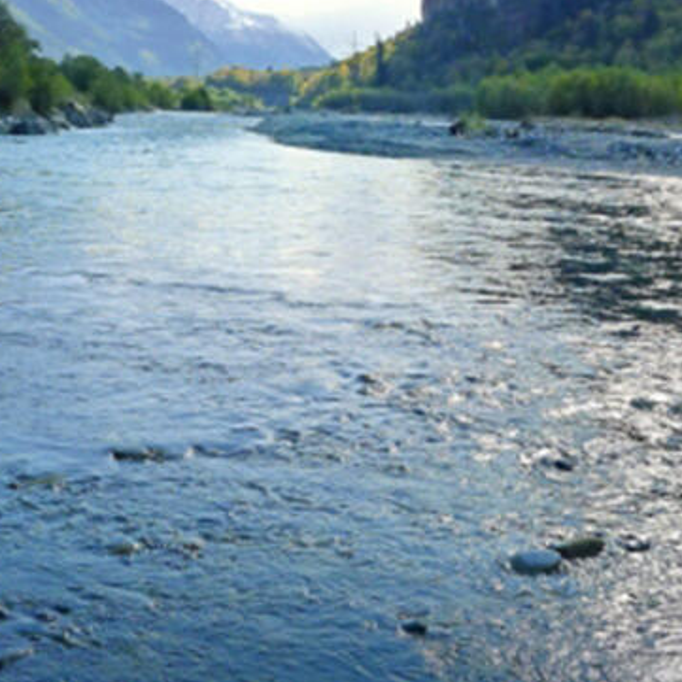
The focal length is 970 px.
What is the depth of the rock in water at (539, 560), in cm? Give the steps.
Edge pixels: (508, 565), (564, 560)
Actual size ~ 36.5 cm
Size in pixels = sqrt((564 - 508)**2 + (565 - 560)**2) = 56 px
Distance = focal length * actual size / size in pixels = 970 * 36.5 / 56 = 632.2 cm
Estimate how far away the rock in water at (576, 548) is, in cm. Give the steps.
Edge pixels: (552, 549), (605, 541)
Actual size ~ 35.8 cm
Size in pixels = sqrt((605 - 552)**2 + (549 - 541)**2) = 54 px
Distance = focal length * actual size / size in pixels = 970 * 35.8 / 54 = 643.1 cm
